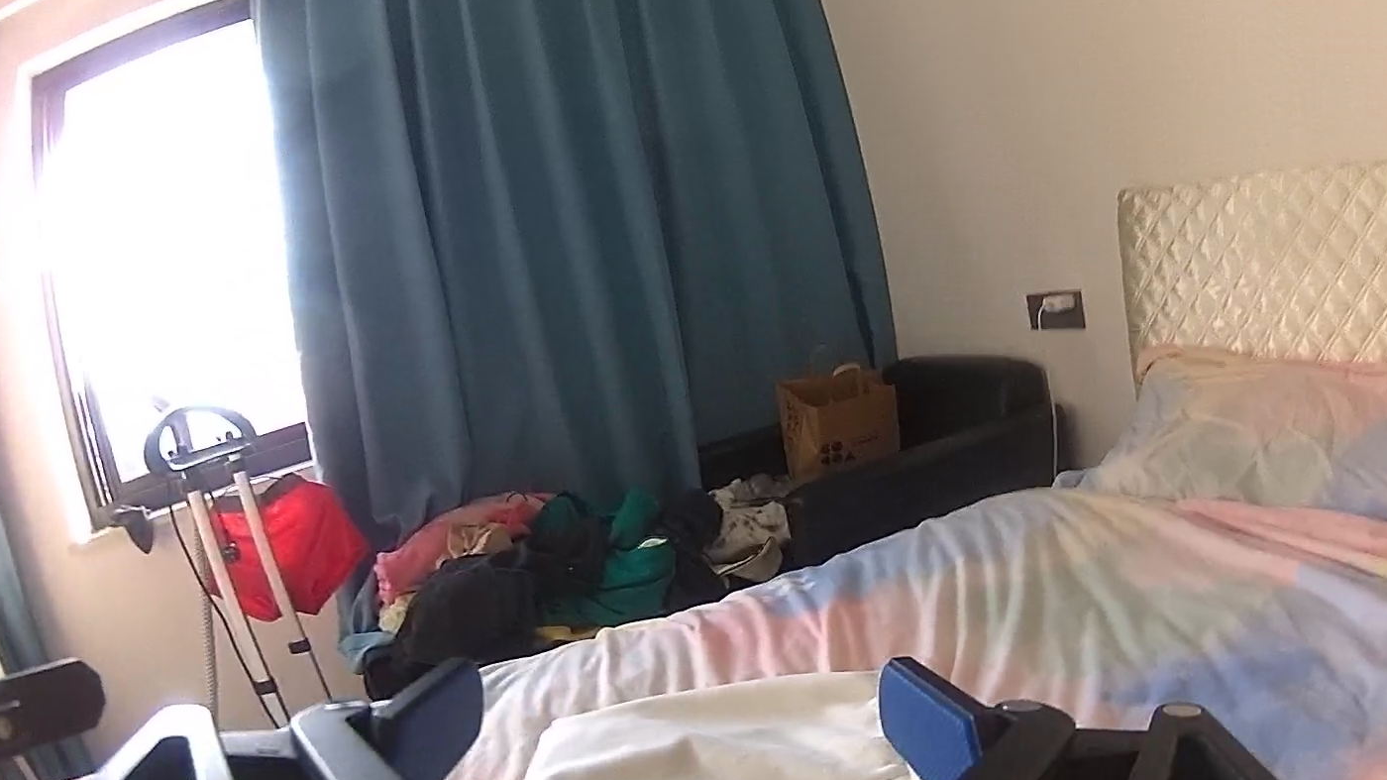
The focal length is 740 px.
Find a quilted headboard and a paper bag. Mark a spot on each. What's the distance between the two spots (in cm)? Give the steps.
Quilted headboard: at (1294, 256), depth ≈ 77.7 cm
Paper bag: at (835, 419), depth ≈ 166.4 cm
Gap across the image ≈ 59.4 cm
Depth gap = 166.4 - 77.7 = 88.7 cm
Distance = sqrt(gap across the image^2 + depth gap^2) = sqrt(59.4^2 + 88.7^2) = 106.8 cm
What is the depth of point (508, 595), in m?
1.24
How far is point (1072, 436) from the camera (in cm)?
145.4
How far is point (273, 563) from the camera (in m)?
1.33
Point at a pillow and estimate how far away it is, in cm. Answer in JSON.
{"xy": [1294, 433], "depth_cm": 70.0}
